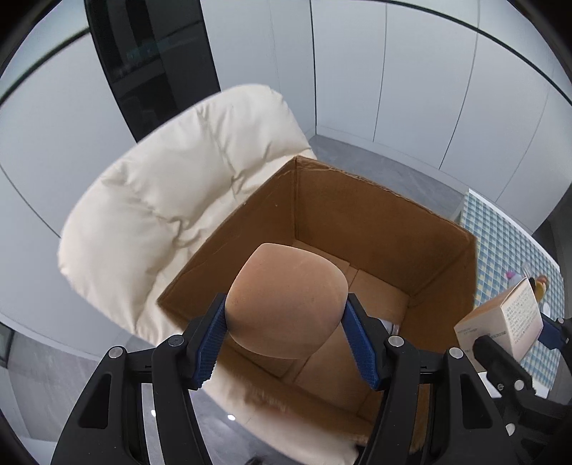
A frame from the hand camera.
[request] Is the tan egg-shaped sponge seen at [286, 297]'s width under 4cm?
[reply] no
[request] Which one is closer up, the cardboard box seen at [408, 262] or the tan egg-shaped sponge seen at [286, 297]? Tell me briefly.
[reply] That would be the tan egg-shaped sponge.
